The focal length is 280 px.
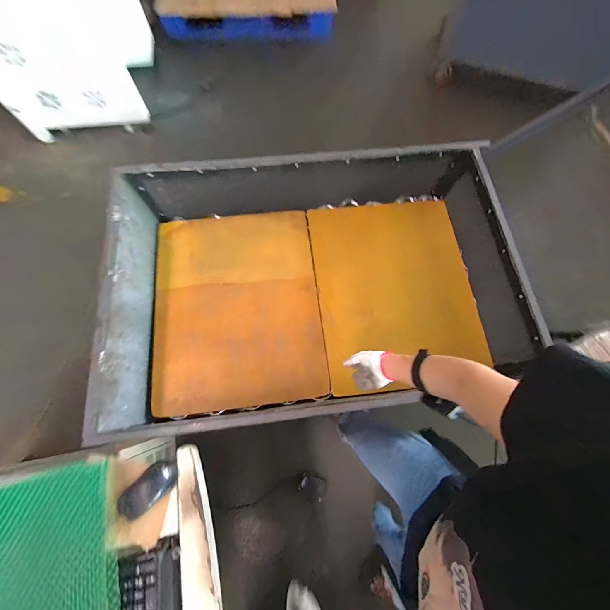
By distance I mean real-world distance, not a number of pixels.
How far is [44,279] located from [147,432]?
1394 mm

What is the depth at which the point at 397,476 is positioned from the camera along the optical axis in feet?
1.933

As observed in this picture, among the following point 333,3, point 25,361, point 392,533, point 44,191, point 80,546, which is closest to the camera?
point 80,546

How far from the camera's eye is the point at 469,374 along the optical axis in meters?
0.386

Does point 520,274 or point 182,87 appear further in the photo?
point 182,87

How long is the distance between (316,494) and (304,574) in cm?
25.3

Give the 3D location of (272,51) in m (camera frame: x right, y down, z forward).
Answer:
(-0.227, -1.770, 1.961)

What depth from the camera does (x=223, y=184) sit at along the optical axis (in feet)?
2.948

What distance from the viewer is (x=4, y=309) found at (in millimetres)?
1315

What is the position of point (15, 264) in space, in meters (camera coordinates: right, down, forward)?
(-1.439, -0.201, 1.396)

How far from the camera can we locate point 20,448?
1.203 m

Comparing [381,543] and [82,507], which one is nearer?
[82,507]

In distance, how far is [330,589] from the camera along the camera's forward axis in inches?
39.45

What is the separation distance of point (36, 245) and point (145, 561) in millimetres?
1657

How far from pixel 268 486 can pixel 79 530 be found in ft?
2.484

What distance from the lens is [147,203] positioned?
3.031 feet

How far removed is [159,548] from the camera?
0.527 m

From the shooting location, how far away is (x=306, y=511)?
1097 mm

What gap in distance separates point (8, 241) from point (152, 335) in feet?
4.052

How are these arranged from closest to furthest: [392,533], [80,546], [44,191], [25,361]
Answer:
[80,546] → [392,533] → [25,361] → [44,191]

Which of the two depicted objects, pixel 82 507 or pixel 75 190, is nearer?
pixel 82 507

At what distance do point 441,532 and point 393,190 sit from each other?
117.3cm

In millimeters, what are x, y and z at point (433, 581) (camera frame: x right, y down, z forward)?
(116, 249, 253)
